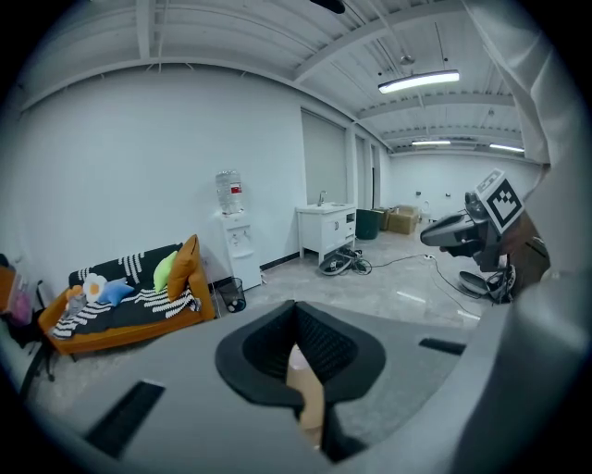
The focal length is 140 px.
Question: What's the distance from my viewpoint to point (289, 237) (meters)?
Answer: Around 2.176 meters.

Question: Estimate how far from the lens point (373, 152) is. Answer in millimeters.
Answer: Around 4318 millimeters.

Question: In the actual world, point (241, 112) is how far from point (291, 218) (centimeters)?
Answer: Around 163.7 centimeters.

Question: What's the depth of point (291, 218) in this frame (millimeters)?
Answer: Around 2152 millimeters.

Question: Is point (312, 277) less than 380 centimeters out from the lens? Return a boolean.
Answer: True

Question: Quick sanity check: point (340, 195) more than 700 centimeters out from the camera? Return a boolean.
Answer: False

